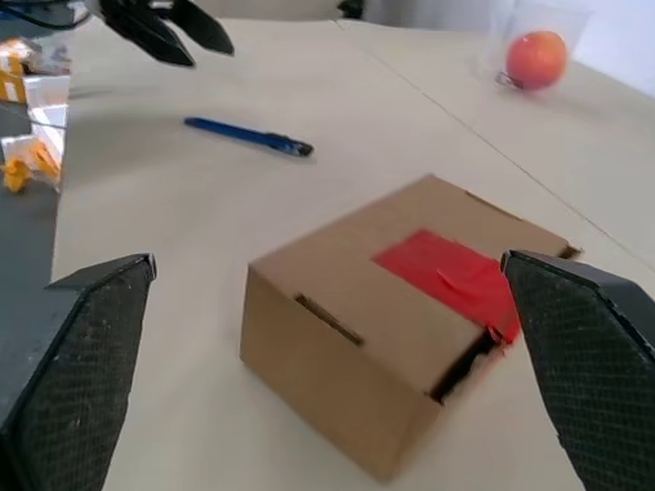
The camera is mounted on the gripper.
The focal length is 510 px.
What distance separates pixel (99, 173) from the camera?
36.1cm
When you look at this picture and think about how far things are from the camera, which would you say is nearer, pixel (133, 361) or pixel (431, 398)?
pixel (133, 361)
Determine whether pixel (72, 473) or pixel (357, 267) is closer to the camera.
pixel (72, 473)
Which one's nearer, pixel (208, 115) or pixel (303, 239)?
pixel (303, 239)
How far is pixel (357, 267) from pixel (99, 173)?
23.8cm
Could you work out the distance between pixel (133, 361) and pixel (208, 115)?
41.0cm
